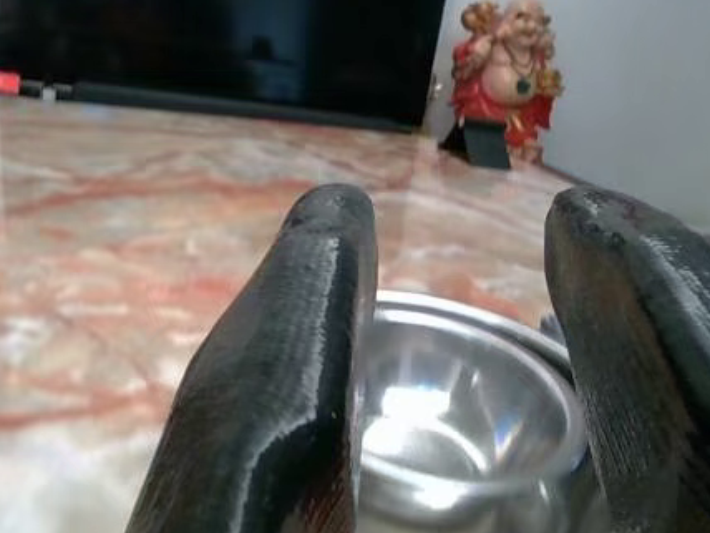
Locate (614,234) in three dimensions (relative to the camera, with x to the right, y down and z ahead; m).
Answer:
(0.030, -0.004, 0.077)

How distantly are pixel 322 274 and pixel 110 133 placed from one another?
78.7 centimetres

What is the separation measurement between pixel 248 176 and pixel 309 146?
0.205 m

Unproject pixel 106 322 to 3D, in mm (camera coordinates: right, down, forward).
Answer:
(-135, 30, 359)

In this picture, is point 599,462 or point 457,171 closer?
point 599,462

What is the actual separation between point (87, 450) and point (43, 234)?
24.5cm

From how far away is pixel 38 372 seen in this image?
307 millimetres

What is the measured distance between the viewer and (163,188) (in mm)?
598

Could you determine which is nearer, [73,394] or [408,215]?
[73,394]

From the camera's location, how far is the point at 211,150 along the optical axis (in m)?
0.775

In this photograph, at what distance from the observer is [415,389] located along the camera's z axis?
29.0cm

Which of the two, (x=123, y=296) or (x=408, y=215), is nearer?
(x=123, y=296)

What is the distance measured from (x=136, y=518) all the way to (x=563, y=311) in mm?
61

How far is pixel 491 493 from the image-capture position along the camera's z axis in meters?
0.215

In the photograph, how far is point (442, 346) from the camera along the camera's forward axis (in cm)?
30.4

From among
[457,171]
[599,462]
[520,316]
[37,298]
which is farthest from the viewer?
[457,171]

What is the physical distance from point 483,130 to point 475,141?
1.08 inches

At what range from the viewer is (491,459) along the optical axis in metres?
0.270

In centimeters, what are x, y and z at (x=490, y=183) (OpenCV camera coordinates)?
(17.0, -10.6, 82.8)

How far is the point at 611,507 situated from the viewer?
7.9 centimetres

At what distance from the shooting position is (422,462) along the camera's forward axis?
259mm

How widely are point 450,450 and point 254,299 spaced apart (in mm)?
219

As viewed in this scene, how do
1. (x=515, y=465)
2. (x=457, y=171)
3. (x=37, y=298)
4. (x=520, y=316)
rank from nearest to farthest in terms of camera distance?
(x=515, y=465), (x=37, y=298), (x=520, y=316), (x=457, y=171)
